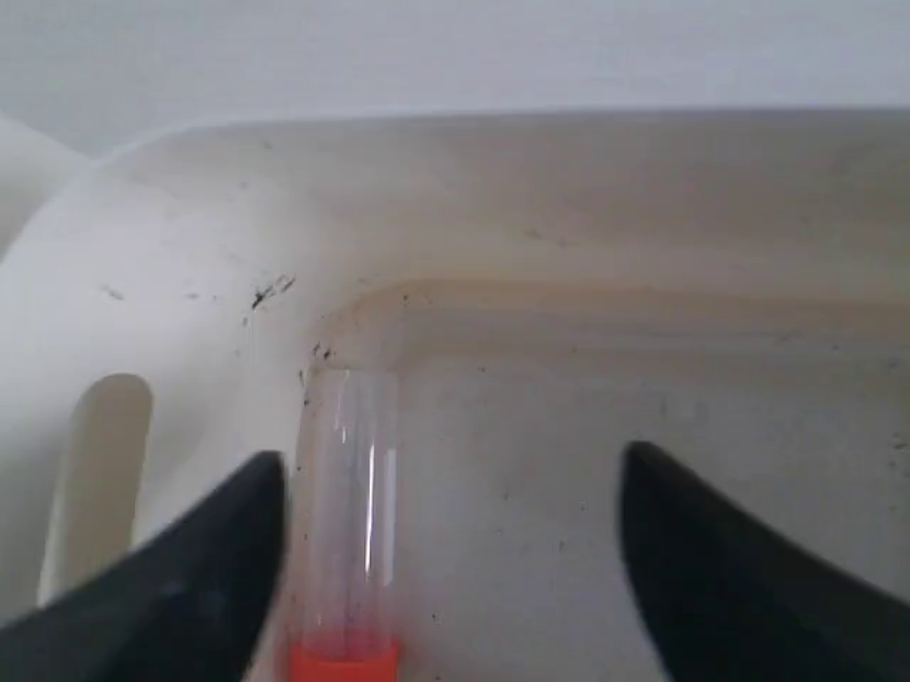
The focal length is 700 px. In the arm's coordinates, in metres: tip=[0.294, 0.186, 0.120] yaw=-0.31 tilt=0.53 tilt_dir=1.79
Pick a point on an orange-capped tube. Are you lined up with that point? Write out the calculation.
Orange-capped tube: at (347, 513)
Going straight down, the gripper lands at: (546, 440)
Gap right in the picture ≈ -0.069 m
Gap up in the picture ≈ -0.026 m
Picture right, in the arm's axes = (cos(yaw), sin(yaw)) = (cos(-0.31), sin(-0.31)) = (0.952, -0.305)
Picture up, in the arm's axes = (-sin(yaw), cos(yaw)) = (0.305, 0.952)
Move = gap right × picture right + gap up × picture up = -0.069 × (0.952, -0.305) + (-0.026) × (0.305, 0.952) = (-0.074, -0.004) m
Target = tip + move = (0.294, 0.186) + (-0.074, -0.004) = (0.220, 0.182) m
Length of the move = √((-0.074)² + (-0.004)²) = 0.074 m
Lined up (within 0.02 m)? 0.074 ≥ 0.02, so no
